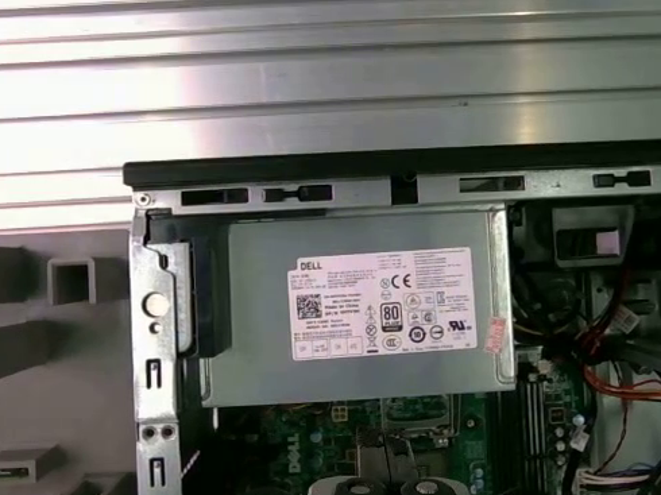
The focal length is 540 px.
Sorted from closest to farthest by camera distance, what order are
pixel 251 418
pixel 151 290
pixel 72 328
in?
pixel 151 290, pixel 251 418, pixel 72 328

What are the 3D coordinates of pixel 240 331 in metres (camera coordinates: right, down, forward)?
(-0.037, 0.034, 0.223)

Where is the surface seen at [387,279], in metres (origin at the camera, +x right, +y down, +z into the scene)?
(0.024, 0.013, 0.222)

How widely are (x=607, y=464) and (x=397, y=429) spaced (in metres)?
0.14

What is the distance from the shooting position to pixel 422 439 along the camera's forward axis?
357 mm

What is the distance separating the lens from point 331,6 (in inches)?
15.16

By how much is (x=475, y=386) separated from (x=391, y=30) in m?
0.27

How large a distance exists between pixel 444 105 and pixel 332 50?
9.1 cm

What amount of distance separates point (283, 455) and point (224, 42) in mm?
292

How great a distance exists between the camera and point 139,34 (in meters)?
0.39

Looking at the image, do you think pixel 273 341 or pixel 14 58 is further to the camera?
pixel 14 58

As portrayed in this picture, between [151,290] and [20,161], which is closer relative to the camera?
[151,290]

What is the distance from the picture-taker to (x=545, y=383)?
1.172 ft

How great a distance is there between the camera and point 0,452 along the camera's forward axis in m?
0.38

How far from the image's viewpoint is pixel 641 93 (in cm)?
37.9

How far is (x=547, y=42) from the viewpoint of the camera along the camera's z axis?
0.38 meters

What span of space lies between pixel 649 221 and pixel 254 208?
231 mm

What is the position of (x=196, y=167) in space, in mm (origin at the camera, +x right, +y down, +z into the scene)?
(-53, -32, 214)

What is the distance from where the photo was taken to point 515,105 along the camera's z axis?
0.38 m

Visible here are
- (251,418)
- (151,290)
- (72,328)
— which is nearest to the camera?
(151,290)

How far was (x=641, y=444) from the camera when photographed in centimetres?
35.1

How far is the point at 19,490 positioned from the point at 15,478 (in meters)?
0.03

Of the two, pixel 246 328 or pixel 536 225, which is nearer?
pixel 246 328
